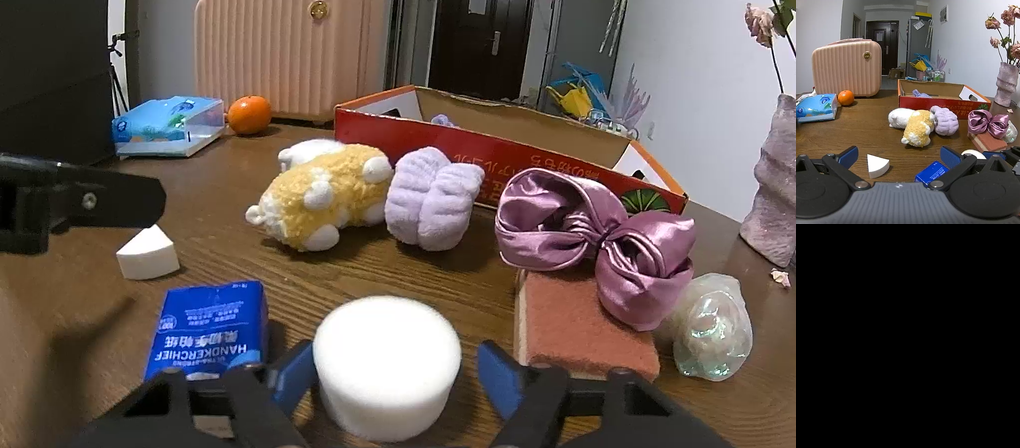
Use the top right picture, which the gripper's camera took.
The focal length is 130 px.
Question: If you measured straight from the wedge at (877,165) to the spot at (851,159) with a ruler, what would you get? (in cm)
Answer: 10.3 cm

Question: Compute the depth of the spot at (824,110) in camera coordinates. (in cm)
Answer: 32.8 cm

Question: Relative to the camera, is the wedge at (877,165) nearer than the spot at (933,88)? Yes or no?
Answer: yes

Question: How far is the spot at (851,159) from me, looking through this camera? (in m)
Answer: 0.112 m

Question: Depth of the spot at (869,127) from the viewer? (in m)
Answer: 0.342 m

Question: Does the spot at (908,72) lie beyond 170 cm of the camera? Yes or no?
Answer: yes

